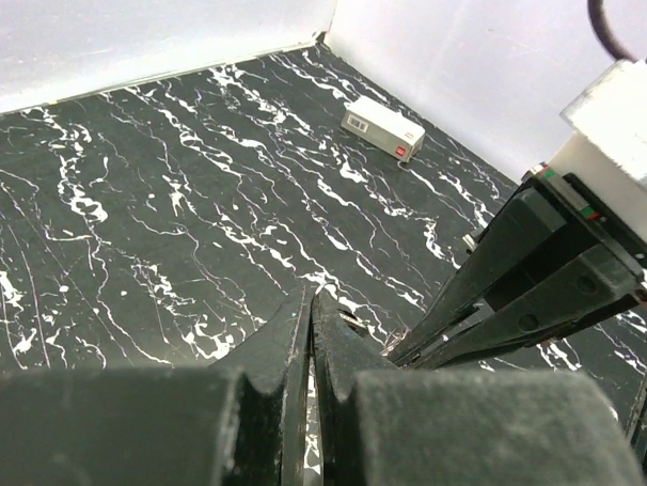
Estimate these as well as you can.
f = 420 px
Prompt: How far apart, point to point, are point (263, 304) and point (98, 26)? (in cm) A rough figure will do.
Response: About 41 centimeters

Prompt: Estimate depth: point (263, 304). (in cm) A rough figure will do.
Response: About 40 centimeters

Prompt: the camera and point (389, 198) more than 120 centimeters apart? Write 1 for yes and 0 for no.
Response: 0

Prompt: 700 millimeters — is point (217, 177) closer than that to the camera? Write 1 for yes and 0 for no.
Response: 1

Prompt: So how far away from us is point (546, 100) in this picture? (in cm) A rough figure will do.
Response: About 63 centimeters

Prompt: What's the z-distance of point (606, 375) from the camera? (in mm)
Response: About 454 millimeters

